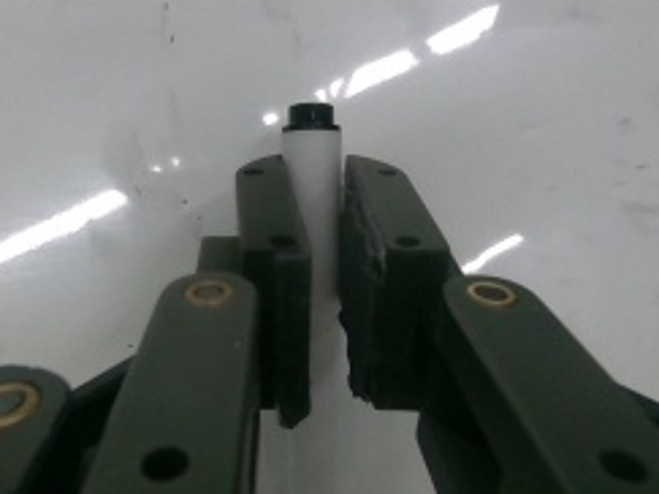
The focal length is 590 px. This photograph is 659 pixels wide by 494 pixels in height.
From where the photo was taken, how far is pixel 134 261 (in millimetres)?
110

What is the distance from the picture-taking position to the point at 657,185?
137 millimetres

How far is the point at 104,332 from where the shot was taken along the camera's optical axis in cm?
10.8

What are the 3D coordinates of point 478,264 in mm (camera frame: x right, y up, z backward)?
(31, -4, -127)

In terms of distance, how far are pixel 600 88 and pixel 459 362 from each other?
88 millimetres

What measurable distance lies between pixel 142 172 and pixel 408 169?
5.3 cm

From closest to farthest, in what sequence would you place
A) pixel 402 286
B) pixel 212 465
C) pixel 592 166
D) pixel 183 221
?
pixel 212 465
pixel 402 286
pixel 183 221
pixel 592 166

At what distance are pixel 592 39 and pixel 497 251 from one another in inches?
2.00

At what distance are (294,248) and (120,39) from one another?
58mm

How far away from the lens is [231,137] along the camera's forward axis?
0.114m

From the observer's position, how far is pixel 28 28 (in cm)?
10.5

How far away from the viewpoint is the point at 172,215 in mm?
112

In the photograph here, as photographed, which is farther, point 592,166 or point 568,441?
point 592,166

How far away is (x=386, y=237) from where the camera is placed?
0.086 m

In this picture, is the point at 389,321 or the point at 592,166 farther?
the point at 592,166

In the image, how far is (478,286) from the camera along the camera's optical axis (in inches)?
3.30

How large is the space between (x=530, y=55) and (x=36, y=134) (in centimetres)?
10.2

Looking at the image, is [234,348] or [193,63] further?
[193,63]

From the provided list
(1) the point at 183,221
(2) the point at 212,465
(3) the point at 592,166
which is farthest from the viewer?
(3) the point at 592,166

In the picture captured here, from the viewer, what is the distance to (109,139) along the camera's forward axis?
0.109 meters

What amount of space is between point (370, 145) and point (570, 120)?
0.045m

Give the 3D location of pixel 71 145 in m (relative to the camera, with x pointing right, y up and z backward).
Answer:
(-0.048, 0.019, -0.107)

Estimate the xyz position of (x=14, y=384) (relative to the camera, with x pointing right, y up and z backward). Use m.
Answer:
(-0.035, -0.015, -0.062)
